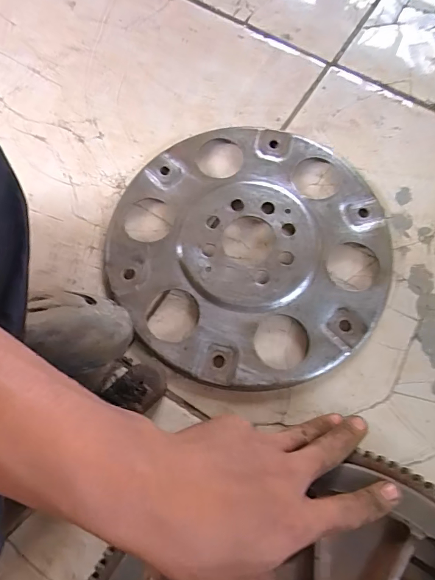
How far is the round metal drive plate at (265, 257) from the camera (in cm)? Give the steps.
Edges: (103, 257), (392, 257)
Real span ≈ 26.9 cm
Span in the image = 392 - 103 = 289 px
Focal length ≈ 410 px
Depth = focal length × real span / span in the image = 410 × 26.9 / 289 = 38.2 cm
